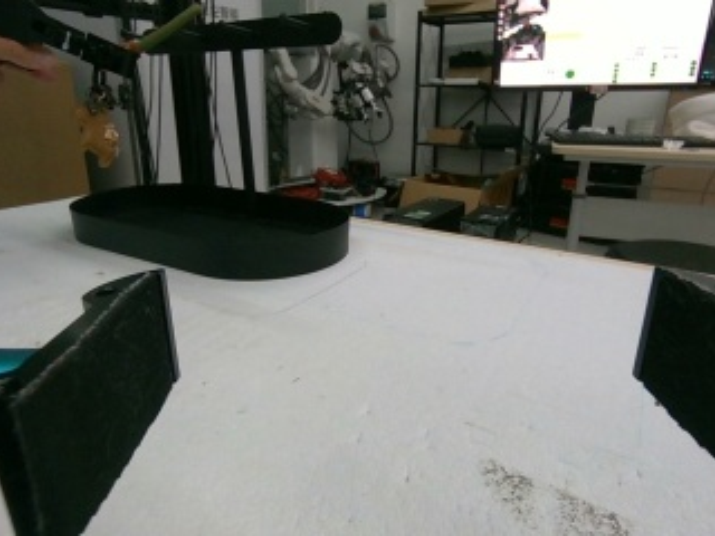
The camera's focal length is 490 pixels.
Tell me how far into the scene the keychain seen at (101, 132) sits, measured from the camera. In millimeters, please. 426 millimeters
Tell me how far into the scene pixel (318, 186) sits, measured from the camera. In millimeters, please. 3199 millimeters
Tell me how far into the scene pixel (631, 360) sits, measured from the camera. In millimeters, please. 260 millimeters
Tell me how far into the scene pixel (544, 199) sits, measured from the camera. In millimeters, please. 2778 millimeters
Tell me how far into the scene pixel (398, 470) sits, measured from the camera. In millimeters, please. 184 millimeters
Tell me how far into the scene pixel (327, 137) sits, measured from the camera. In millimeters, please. 3326 millimeters
